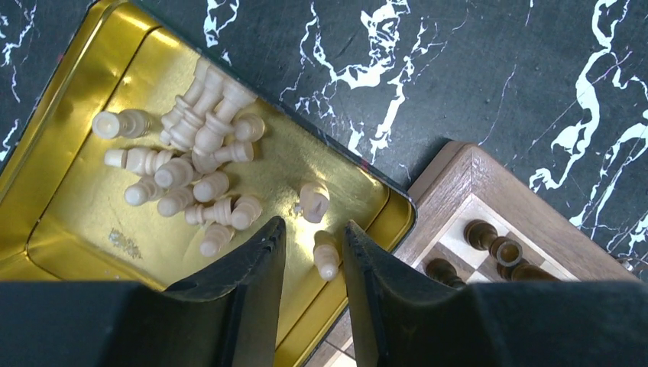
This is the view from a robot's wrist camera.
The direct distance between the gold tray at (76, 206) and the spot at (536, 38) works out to 11.5 inches.
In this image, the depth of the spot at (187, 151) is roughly 7.4 inches.
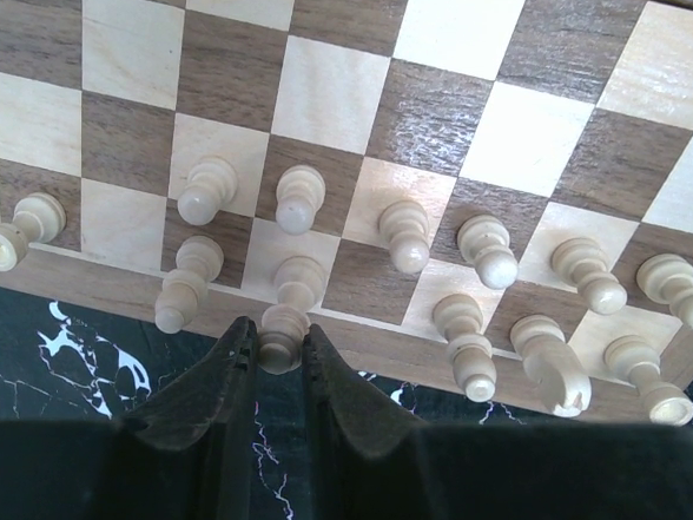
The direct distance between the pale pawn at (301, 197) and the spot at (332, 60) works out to 1.6 inches.
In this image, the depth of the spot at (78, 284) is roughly 7.3 inches.
